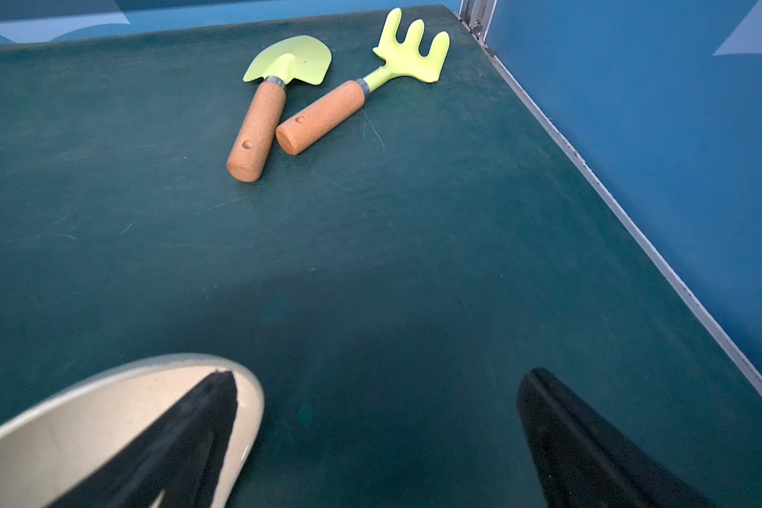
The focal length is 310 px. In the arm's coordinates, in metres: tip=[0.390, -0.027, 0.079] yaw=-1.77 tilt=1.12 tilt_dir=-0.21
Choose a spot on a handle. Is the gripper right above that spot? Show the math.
Handle: pixel (250, 149)
Spot straight below the gripper: (375, 428)
Error right in the image ≈ -0.095 m
Error up in the image ≈ 0.162 m
Image right, in the arm's axes = (cos(yaw), sin(yaw)) = (cos(-1.77), sin(-1.77)) = (-0.198, -0.980)
Image up, in the arm's axes = (-sin(yaw), cos(yaw)) = (0.980, -0.198)
Move = error right × image right + error up × image up = -0.095 × (-0.198, -0.980) + 0.162 × (0.980, -0.198) = (0.178, 0.061) m
New position = tip + move = (0.390, -0.027) + (0.178, 0.061) = (0.568, 0.034) m
Distance to move = √(0.178² + 0.061²) = 0.188 m
Lined up (within 0.02 m)? 0.188 ≥ 0.02, so no
